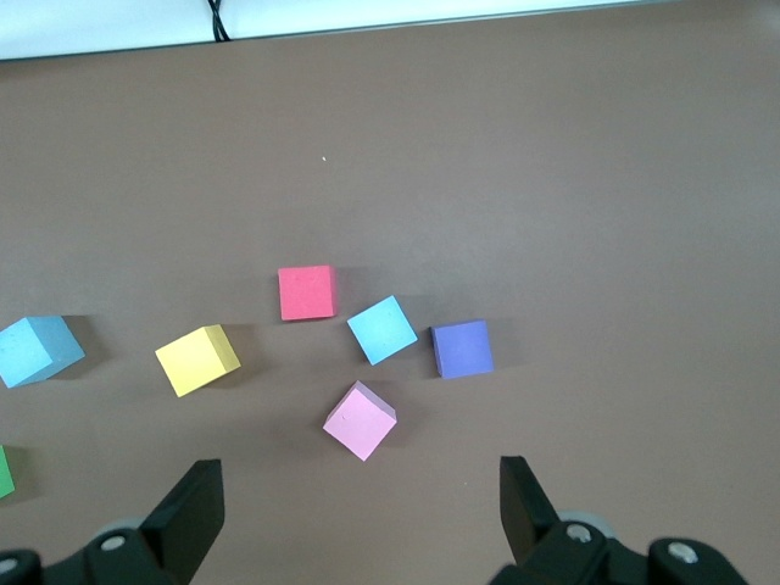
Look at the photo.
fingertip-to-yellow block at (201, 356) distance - 42.7 cm
